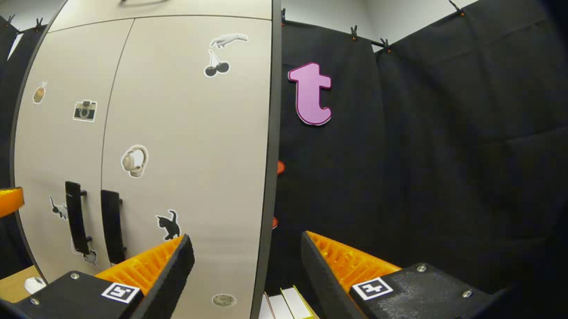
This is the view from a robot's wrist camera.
[request] what depth is the point at (x=333, y=27) at
I need it in centimetres. Number only.
[reply] 101.5
[request] what depth is the point at (x=250, y=297) at
I need it in centimetres. Number only.
[reply] 29.5
[request] what depth is the point at (x=211, y=286) at
I need it in centimetres. Number only.
[reply] 27.6
[request] what depth is the point at (x=398, y=82) at
I need it in centimetres. Number only.
[reply] 82.4
[request] what depth is the point at (x=235, y=12) at
I need it in centimetres. Number only.
[reply] 28.4
[request] what depth is the point at (x=146, y=98) at
I need it in centimetres. Number only.
[reply] 24.9
